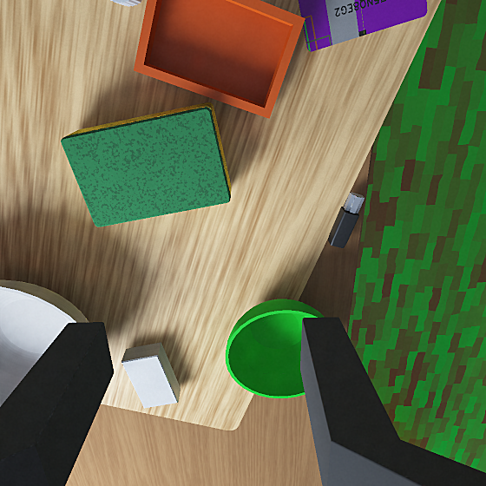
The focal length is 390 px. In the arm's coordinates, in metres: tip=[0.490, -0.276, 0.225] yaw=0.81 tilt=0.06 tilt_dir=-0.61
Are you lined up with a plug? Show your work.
Plug: at (345, 220)
Spot straight below the gripper: (230, 127)
Offset right in the picture ≈ 0.096 m
Offset up in the picture ≈ -0.077 m
Picture right, in the arm's axes = (cos(yaw), sin(yaw)) = (cos(0.81), sin(0.81)) = (0.689, 0.724)
Picture up, in the arm's axes = (-sin(yaw), cos(yaw)) = (-0.724, 0.689)
Move = offset right × picture right + offset up × picture up = 0.096 × (0.689, 0.724) + (-0.077) × (-0.724, 0.689) = (0.122, 0.016) m
Target = tip + move = (0.490, -0.276) + (0.122, 0.016) = (0.612, -0.260) m
Length of the move = √(0.122² + 0.016²) = 0.123 m
Lined up (within 0.02 m)? 0.123 ≥ 0.02, so no
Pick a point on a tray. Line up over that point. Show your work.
Tray: at (220, 49)
Spot straight below the gripper: (230, 127)
Offset right in the picture ≈ -0.006 m
Offset up in the picture ≈ 0.057 m
Picture right, in the arm's axes = (cos(yaw), sin(yaw)) = (cos(0.81), sin(0.81)) = (0.689, 0.724)
Picture up, in the arm's axes = (-sin(yaw), cos(yaw)) = (-0.724, 0.689)
Move = offset right × picture right + offset up × picture up = -0.006 × (0.689, 0.724) + 0.057 × (-0.724, 0.689) = (-0.045, 0.035) m
Target = tip + move = (0.490, -0.276) + (-0.045, 0.035) = (0.445, -0.241) m
Length of the move = √((-0.045)² + 0.035²) = 0.057 m
Lined up before moving (within 0.02 m)? 0.057 ≥ 0.02, so no
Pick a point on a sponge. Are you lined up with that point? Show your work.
Sponge: at (150, 165)
Spot straight below the gripper: (230, 127)
Offset right in the picture ≈ -0.060 m
Offset up in the picture ≈ -0.020 m
Picture right, in the arm's axes = (cos(yaw), sin(yaw)) = (cos(0.81), sin(0.81)) = (0.689, 0.724)
Picture up, in the arm's axes = (-sin(yaw), cos(yaw)) = (-0.724, 0.689)
Move = offset right × picture right + offset up × picture up = -0.060 × (0.689, 0.724) + (-0.020) × (-0.724, 0.689) = (-0.027, -0.057) m
Target = tip + move = (0.490, -0.276) + (-0.027, -0.057) = (0.463, -0.333) m
Length of the move = √((-0.027)² + (-0.057)²) = 0.063 m
Lined up (within 0.02 m)? 0.063 ≥ 0.02, so no
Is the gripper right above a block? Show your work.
Block: at (151, 375)
Spot straight below the gripper: (230, 127)
Offset right in the picture ≈ -0.091 m
Offset up in the picture ≈ -0.244 m
Picture right, in the arm's axes = (cos(yaw), sin(yaw)) = (cos(0.81), sin(0.81)) = (0.689, 0.724)
Picture up, in the arm's axes = (-sin(yaw), cos(yaw)) = (-0.724, 0.689)
Move = offset right × picture right + offset up × picture up = -0.091 × (0.689, 0.724) + (-0.244) × (-0.724, 0.689) = (0.114, -0.234) m
Target = tip + move = (0.490, -0.276) + (0.114, -0.234) = (0.604, -0.510) m
Length of the move = √(0.114² + (-0.234)²) = 0.260 m
Lined up (within 0.02 m)? 0.260 ≥ 0.02, so no
